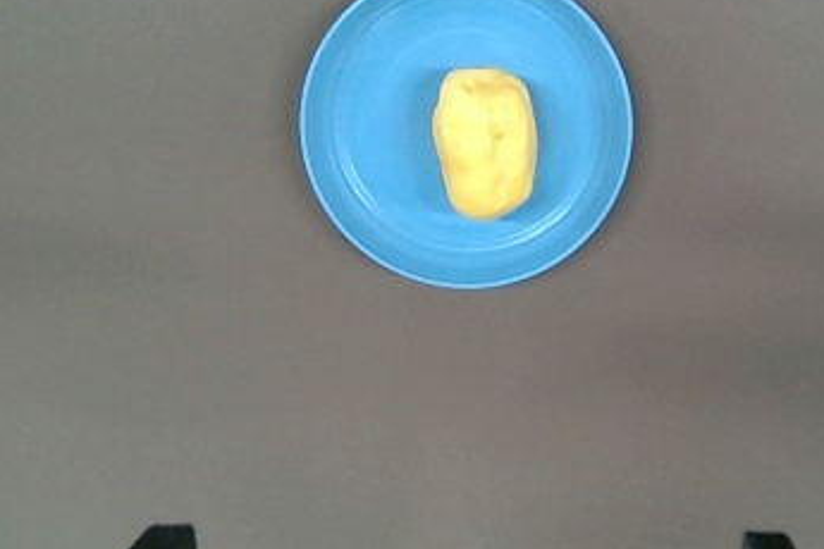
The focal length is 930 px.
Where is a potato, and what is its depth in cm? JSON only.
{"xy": [481, 122], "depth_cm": 53.1}
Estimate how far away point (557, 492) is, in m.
0.649
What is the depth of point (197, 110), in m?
0.571
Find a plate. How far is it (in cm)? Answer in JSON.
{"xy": [450, 15], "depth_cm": 55.6}
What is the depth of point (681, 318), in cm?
61.5
